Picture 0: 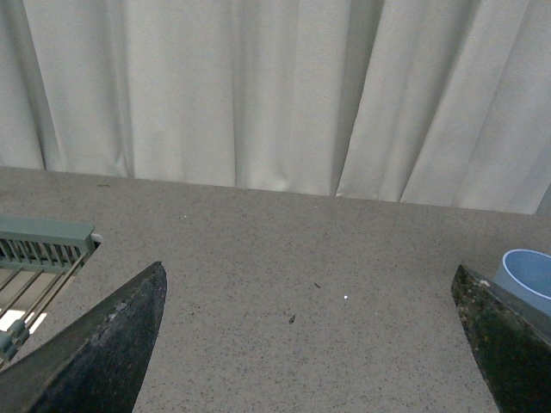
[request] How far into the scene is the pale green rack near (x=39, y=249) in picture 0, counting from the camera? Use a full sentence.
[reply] Seen from the camera, the pale green rack near (x=39, y=249) in picture 0 lies at a depth of 0.517 metres.
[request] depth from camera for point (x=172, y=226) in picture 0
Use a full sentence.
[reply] The camera sees point (x=172, y=226) in picture 0 at a depth of 0.563 metres.
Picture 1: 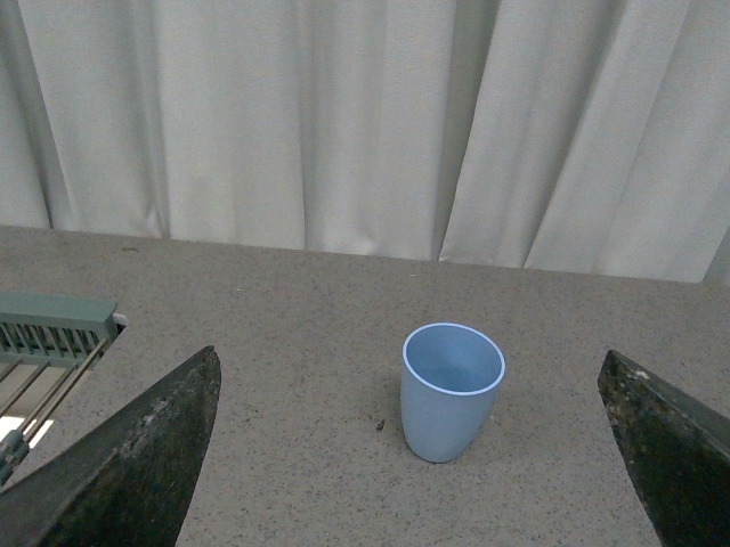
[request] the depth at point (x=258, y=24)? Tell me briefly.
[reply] Measured from the camera, point (x=258, y=24) is 0.518 metres away.
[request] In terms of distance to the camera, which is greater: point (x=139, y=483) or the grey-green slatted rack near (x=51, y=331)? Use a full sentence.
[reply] In this photo, of point (x=139, y=483) and the grey-green slatted rack near (x=51, y=331), the more distant one is the grey-green slatted rack near (x=51, y=331).
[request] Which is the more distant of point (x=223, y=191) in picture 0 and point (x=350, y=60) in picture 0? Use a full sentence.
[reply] Depth comparison of point (x=223, y=191) in picture 0 and point (x=350, y=60) in picture 0: the farther is point (x=223, y=191) in picture 0.
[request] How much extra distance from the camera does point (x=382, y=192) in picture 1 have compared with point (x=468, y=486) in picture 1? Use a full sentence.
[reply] The distance from the camera to point (x=382, y=192) in picture 1 exceeds that to point (x=468, y=486) in picture 1 by 0.257 metres.
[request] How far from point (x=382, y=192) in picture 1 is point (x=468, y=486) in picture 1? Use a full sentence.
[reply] The vector from point (x=468, y=486) in picture 1 to point (x=382, y=192) in picture 1 has a length of 0.394 metres.
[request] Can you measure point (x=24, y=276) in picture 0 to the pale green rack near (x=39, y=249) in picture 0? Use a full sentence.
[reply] A straight line from point (x=24, y=276) in picture 0 to the pale green rack near (x=39, y=249) in picture 0 would be 0.043 metres long.
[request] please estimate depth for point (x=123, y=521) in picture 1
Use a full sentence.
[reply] By my estimate, point (x=123, y=521) in picture 1 is 0.066 metres from the camera.
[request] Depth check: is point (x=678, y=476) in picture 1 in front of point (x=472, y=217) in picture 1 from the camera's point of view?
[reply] Yes.
